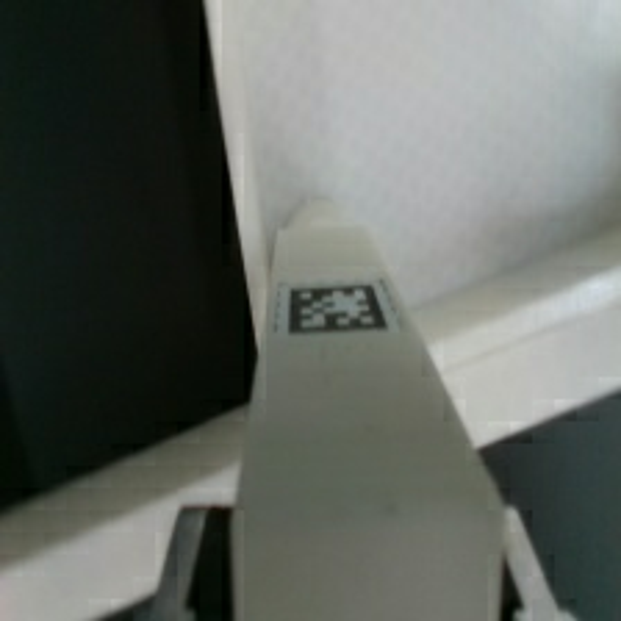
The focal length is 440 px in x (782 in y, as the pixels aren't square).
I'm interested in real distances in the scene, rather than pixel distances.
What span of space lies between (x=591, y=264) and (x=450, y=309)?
0.175 ft

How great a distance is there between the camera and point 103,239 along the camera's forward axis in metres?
0.17

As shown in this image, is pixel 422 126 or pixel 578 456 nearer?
pixel 422 126

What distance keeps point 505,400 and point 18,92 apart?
0.635ft

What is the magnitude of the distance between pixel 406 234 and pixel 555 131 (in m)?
0.06

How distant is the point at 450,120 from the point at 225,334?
0.10m

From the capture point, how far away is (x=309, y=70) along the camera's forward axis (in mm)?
169

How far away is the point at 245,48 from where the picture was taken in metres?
0.17

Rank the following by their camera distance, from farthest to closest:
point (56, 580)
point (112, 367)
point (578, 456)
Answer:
point (578, 456)
point (112, 367)
point (56, 580)

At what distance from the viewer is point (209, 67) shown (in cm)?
16.7

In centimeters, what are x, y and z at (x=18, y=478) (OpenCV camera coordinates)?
(-12.7, 4.2, 18.7)

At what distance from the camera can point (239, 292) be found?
18.1 centimetres

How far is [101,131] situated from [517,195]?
0.545 feet

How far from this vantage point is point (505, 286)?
0.18 meters

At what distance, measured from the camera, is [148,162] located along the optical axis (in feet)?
0.56

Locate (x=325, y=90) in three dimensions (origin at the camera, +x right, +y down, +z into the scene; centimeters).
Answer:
(0.4, -4.7, 17.0)

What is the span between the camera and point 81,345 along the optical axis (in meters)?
0.18

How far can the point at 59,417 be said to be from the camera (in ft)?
0.61

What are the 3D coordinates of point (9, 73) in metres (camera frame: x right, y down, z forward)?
(-0.113, -0.049, 0.162)

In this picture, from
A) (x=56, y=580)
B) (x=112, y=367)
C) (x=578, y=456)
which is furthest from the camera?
(x=578, y=456)

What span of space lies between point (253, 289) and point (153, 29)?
67mm

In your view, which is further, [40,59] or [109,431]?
[109,431]
